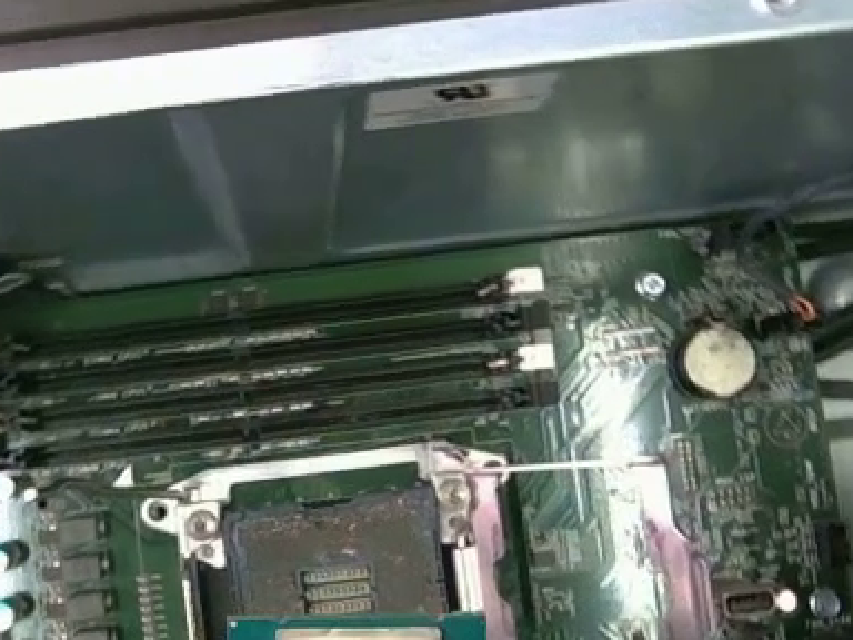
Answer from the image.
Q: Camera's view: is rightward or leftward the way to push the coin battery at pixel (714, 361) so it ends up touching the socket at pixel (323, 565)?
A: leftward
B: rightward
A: A
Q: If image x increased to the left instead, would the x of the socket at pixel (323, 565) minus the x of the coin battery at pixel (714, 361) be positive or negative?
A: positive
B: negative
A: A
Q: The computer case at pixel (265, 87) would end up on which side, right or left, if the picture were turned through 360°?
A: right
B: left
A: B
